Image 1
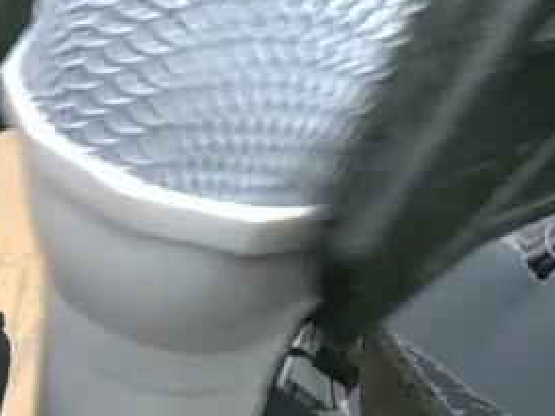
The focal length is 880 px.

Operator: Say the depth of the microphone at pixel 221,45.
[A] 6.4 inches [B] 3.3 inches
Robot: [B]
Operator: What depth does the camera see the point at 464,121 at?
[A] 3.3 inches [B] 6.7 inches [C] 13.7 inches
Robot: [A]
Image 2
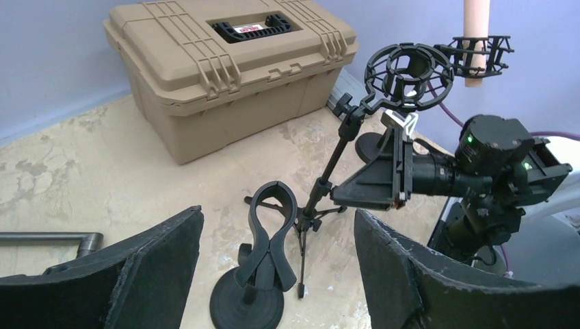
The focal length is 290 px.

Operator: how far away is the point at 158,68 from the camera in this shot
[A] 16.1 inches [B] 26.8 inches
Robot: [A]
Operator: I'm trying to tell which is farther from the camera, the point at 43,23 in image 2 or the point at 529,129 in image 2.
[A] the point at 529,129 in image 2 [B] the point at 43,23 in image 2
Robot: [A]
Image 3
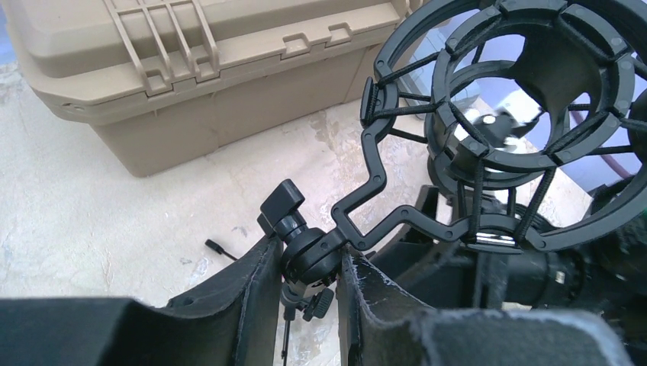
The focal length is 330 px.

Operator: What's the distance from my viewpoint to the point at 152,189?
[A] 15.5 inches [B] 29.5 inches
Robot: [A]
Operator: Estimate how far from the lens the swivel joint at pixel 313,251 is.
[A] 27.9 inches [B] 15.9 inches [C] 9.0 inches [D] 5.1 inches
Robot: [D]
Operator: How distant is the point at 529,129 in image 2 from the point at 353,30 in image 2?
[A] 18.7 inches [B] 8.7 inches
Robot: [A]
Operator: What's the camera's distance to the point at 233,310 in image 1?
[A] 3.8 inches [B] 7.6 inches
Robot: [A]
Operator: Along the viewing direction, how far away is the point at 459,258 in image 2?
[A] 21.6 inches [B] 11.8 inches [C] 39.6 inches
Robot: [A]
